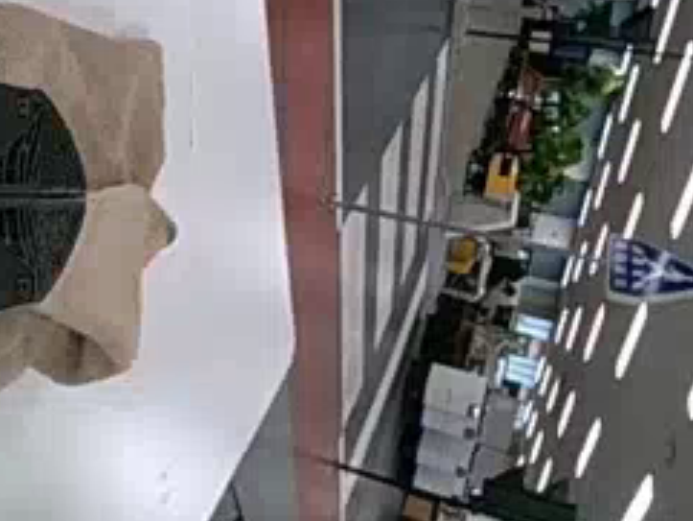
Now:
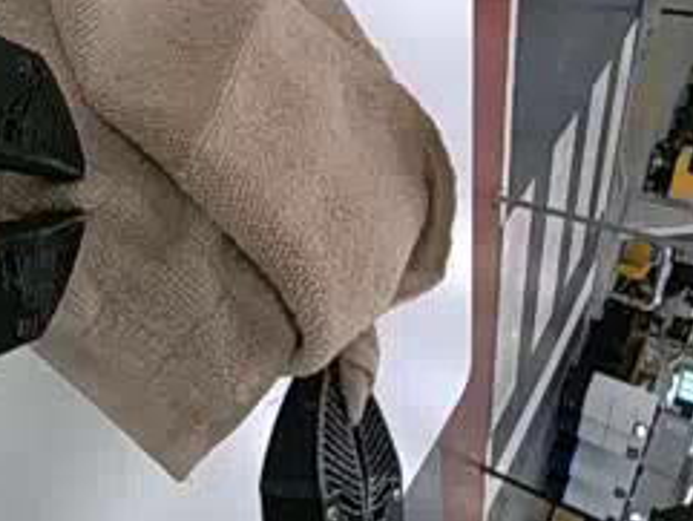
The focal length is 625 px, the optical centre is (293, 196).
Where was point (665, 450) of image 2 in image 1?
[497, 427]
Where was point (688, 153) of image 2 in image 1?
[498, 159]
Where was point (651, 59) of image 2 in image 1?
[462, 75]
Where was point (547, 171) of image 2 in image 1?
[378, 177]
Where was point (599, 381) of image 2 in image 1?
[437, 371]
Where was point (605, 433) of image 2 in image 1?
[444, 418]
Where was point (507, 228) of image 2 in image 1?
[344, 233]
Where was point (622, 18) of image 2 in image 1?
[435, 38]
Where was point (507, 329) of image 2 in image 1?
[350, 329]
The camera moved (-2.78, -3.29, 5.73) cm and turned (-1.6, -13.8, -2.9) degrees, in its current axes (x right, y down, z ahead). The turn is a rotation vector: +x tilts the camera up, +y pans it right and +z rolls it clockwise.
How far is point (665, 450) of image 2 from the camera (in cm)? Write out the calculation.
Same point in image 1: (497, 427)
Lens distortion: small
Corrected for the turn = (497, 427) rotated by (1.6, 13.8, 2.9) degrees = (665, 448)
Parallax in y = 448 - 450 = -2 px, too small to triangulate
Depth ≈ 853.3 cm
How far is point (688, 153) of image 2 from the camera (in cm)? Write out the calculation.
Same point in image 1: (498, 159)
Lens distortion: small
Corrected for the turn = (498, 159) rotated by (1.6, 13.8, 2.9) degrees = (686, 152)
Parallax in x = 686 - 688 = -2 px, too small to triangulate
Depth ≈ 790.6 cm
